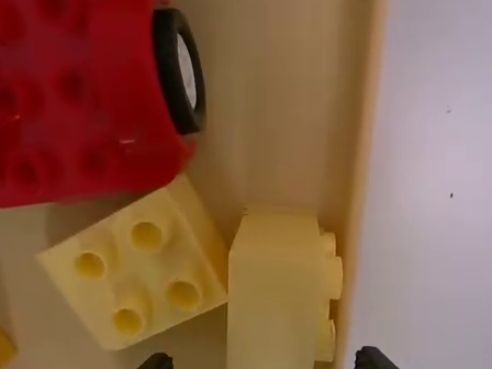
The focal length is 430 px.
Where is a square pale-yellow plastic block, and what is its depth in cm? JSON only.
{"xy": [163, 260], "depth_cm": 10.4}
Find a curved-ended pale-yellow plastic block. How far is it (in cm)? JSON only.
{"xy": [274, 308], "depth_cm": 9.2}
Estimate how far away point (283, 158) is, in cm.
11.2
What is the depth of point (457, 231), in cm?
11.7
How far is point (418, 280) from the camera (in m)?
0.123
